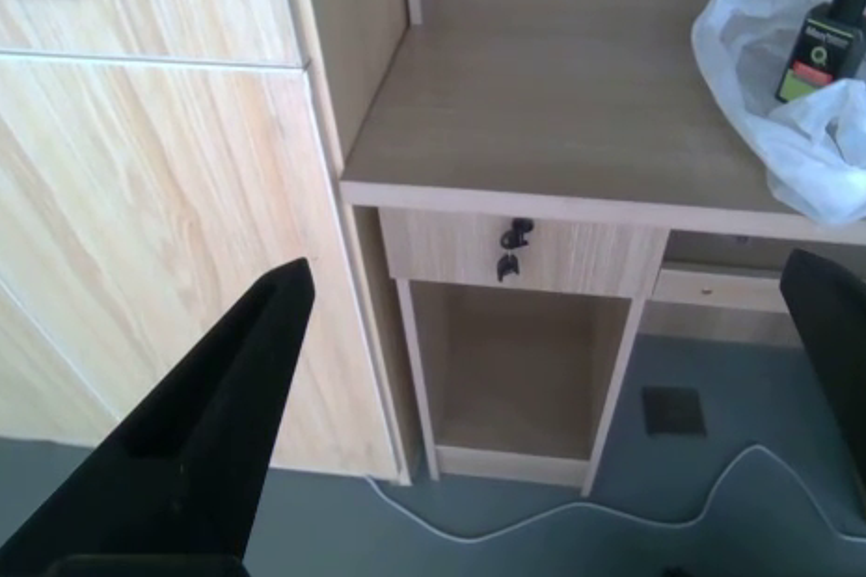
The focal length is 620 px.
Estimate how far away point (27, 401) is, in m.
0.87
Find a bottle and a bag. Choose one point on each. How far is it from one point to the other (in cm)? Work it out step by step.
Bottle: pixel (837, 32), depth: about 56.3 cm
Bag: pixel (837, 140), depth: about 48.5 cm
Difference in the image plane: about 13.0 cm
Depth difference = 56.3 - 48.5 = 7.8 cm
Distance = sqrt(difference in the image plane^2 + depth difference^2) = sqrt(13.0^2 + 7.8^2) = 15.2 cm
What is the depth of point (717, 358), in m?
1.15
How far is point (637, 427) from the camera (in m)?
1.06
